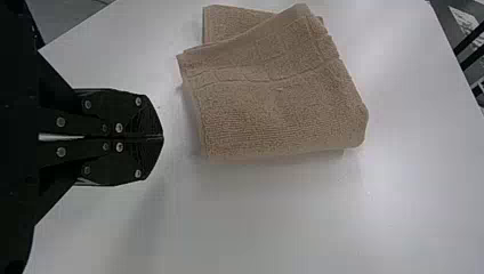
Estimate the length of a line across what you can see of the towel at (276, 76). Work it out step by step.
Physical span ~ 20.6 cm
Edge pixels: (183, 86), (347, 70)
Apparent span = sqrt((347 - 183)**2 + (86 - 70)**2) = 165 px
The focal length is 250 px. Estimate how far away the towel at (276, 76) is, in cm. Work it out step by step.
Depth = focal length * physical span / apparent span = 250 * 20.6 / 165 = 31.2 cm
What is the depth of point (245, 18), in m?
0.350
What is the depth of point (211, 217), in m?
0.208
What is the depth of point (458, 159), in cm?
32.7
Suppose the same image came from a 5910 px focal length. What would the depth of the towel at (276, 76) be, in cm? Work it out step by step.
Depth = focal length * physical span / apparent span = 5910 * 20.6 / 165 = 737.9 cm
